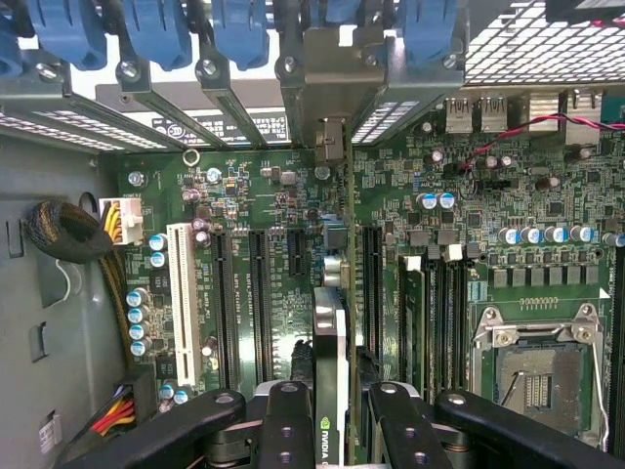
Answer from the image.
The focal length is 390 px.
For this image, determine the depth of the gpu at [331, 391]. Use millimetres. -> 130 mm
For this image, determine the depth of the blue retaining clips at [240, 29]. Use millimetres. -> 84 mm
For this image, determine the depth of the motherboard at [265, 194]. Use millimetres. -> 208 mm
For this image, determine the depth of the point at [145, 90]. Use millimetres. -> 99 mm
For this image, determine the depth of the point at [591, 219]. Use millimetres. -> 213 mm
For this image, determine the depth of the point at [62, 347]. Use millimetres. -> 167 mm
